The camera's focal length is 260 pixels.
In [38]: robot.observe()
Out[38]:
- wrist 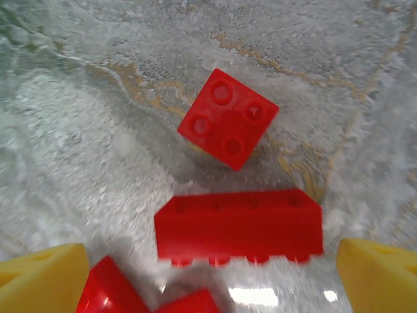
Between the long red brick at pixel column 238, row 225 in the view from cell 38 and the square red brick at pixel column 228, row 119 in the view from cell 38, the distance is 0.042 metres.
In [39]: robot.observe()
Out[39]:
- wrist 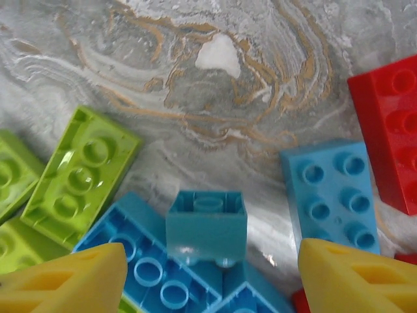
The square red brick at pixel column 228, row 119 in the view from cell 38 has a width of 0.031 metres.
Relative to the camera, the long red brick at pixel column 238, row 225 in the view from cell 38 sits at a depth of 0.096 metres.
